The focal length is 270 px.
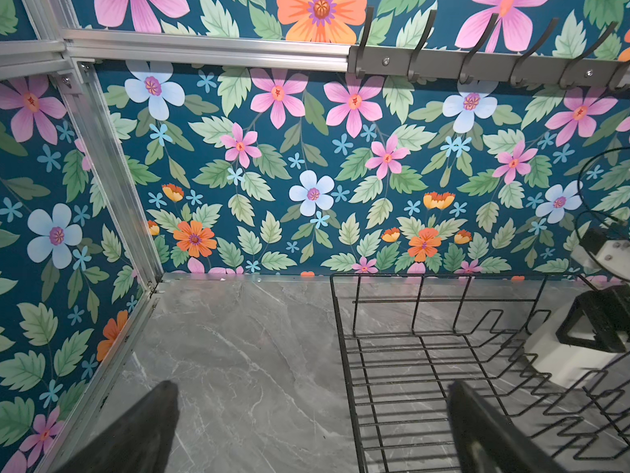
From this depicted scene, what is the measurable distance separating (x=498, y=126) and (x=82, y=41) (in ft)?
2.112

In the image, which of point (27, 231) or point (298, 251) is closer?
point (27, 231)

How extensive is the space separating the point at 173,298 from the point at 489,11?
68.1 cm

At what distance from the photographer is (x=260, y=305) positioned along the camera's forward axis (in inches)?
21.20

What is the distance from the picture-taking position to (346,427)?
377 mm

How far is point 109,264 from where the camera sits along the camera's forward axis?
0.506 m

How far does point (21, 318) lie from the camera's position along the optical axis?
348 millimetres

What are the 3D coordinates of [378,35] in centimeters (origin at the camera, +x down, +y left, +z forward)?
(-26.8, -9.1, 39.3)

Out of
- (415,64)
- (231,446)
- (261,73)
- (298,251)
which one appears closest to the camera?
(231,446)

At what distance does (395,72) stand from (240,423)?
508 mm

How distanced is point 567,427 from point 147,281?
78.4cm

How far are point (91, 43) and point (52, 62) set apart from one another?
0.176ft

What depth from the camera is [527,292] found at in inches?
23.88

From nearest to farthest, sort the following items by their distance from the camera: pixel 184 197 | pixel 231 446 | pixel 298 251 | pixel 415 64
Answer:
pixel 231 446
pixel 415 64
pixel 184 197
pixel 298 251

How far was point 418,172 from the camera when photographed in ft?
1.682

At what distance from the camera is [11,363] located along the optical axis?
0.335 m

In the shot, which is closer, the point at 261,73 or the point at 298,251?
the point at 261,73

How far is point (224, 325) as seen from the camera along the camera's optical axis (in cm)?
49.9

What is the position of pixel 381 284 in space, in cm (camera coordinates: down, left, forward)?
(10.0, -14.7, 60.3)

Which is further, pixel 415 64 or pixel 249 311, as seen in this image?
pixel 249 311

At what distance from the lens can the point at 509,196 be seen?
0.545m

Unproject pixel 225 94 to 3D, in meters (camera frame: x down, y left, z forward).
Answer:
(-0.208, 0.141, 0.431)

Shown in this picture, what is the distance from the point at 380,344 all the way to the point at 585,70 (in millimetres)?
490
